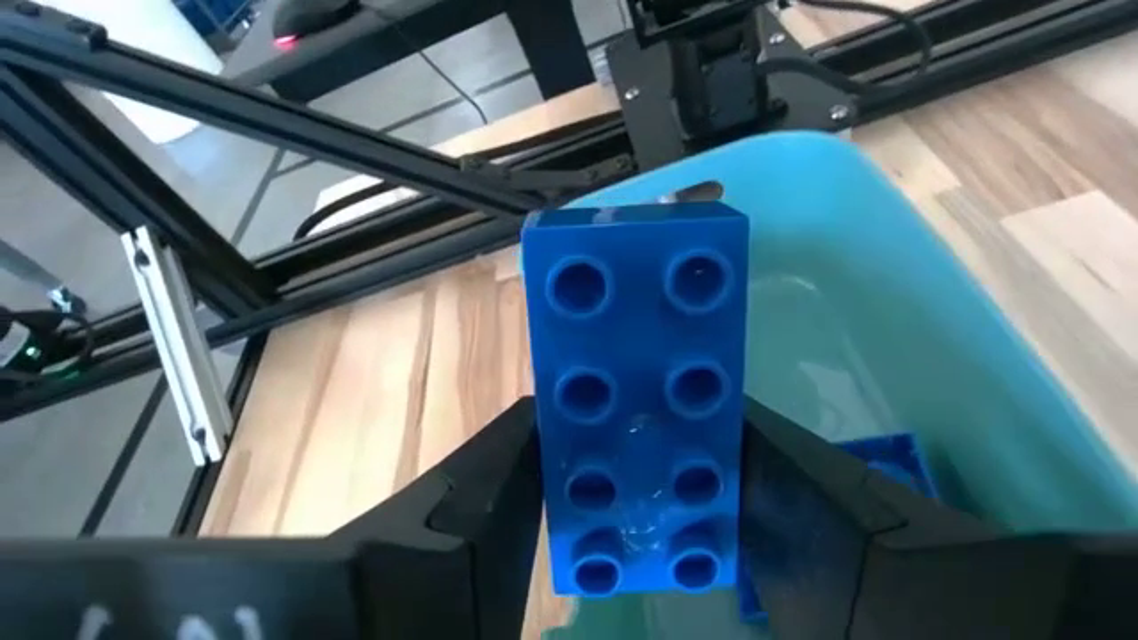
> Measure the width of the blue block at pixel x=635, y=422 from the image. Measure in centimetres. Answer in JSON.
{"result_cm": 3.1}
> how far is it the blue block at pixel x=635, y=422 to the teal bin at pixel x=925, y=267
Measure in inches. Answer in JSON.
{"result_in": 5.7}
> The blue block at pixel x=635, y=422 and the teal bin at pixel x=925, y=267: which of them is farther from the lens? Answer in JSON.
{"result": "teal bin"}
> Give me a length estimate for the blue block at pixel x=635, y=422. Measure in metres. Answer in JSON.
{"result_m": 0.063}
